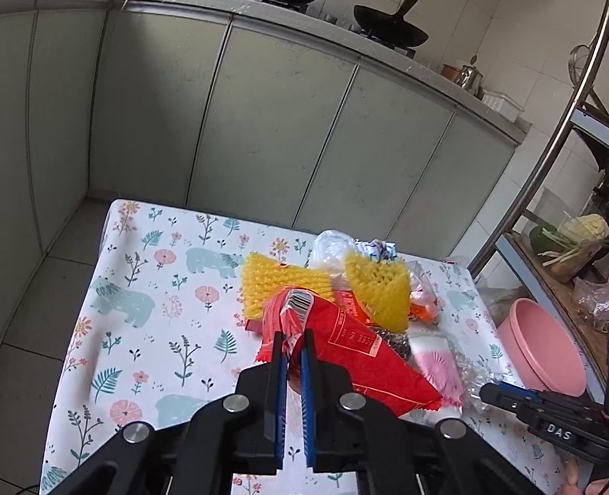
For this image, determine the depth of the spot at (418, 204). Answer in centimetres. 124.1 cm.
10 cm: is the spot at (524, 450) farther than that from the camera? Yes.
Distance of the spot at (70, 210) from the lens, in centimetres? 85.3 cm.
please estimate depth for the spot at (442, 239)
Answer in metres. 1.380 m.
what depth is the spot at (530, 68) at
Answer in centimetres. 101.6 cm.
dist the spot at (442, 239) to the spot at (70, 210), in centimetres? 149.6 cm.
